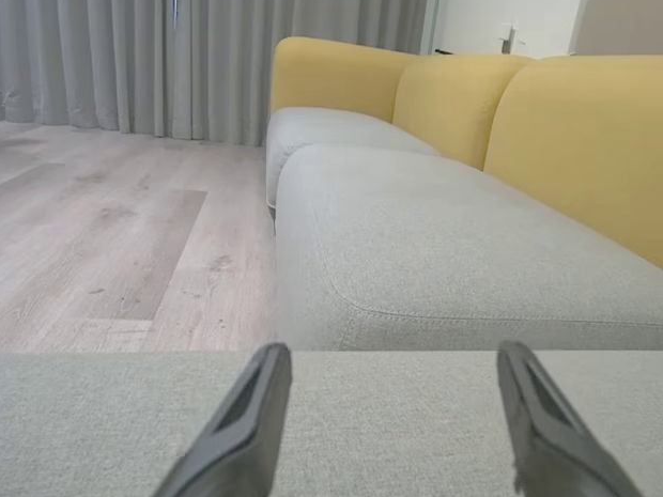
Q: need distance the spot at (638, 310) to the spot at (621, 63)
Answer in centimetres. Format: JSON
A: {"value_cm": 71}
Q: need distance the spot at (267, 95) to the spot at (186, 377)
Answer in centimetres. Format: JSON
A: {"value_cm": 337}
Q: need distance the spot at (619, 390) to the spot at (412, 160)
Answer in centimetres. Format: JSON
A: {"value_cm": 107}
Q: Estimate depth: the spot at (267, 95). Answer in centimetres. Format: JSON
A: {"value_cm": 351}
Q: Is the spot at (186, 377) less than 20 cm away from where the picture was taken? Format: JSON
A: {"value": false}
